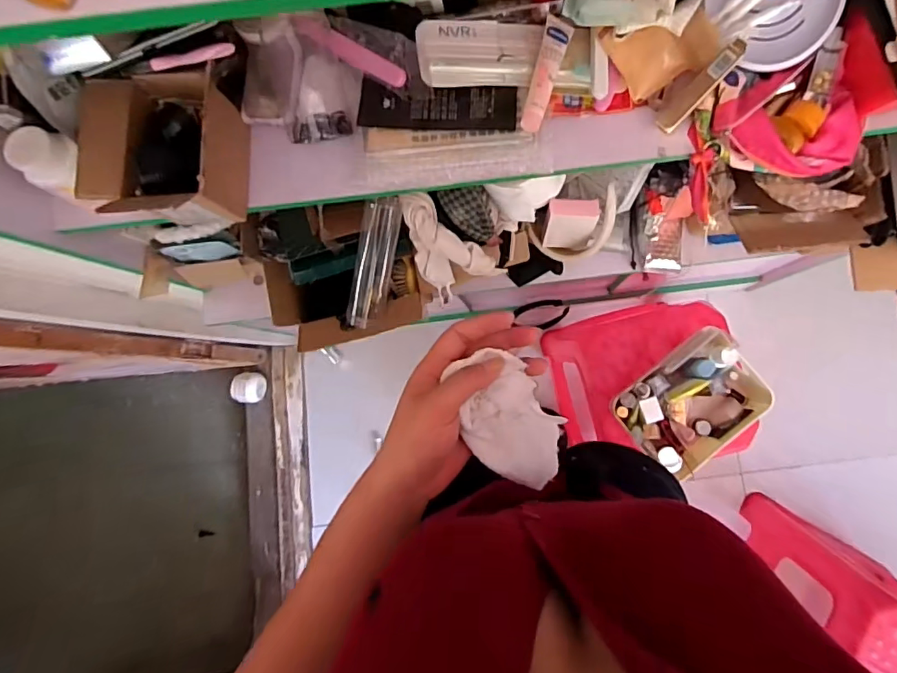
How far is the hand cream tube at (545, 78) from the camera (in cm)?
55.1
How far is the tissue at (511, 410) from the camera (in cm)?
36.7
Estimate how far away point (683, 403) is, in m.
0.84
